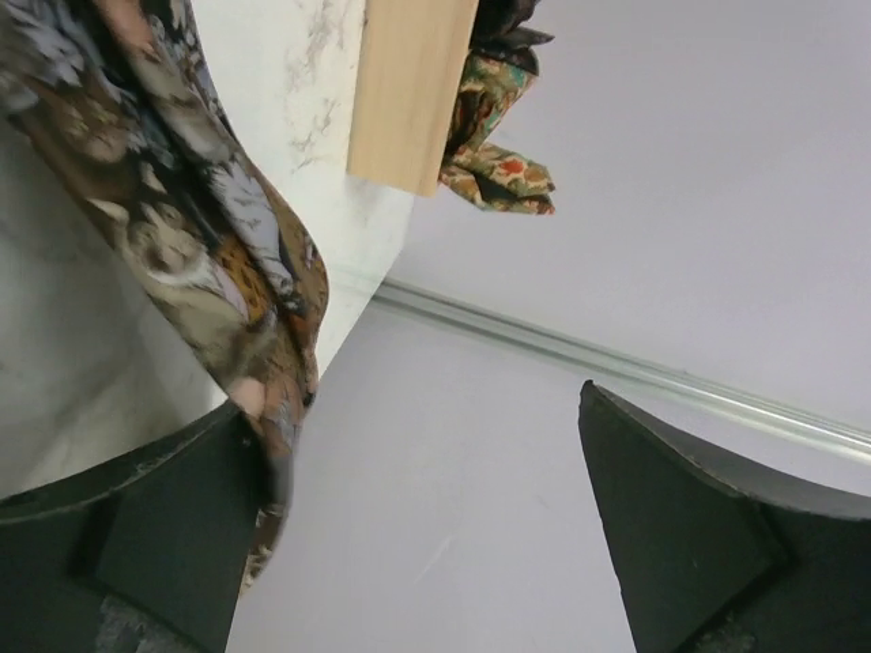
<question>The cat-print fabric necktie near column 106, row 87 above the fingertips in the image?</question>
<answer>Yes.</answer>
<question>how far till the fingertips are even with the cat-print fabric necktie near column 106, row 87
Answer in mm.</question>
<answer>8 mm.</answer>
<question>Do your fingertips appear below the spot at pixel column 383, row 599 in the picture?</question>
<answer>No.</answer>
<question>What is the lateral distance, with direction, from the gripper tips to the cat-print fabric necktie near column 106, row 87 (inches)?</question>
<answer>Left 2.1 in.</answer>
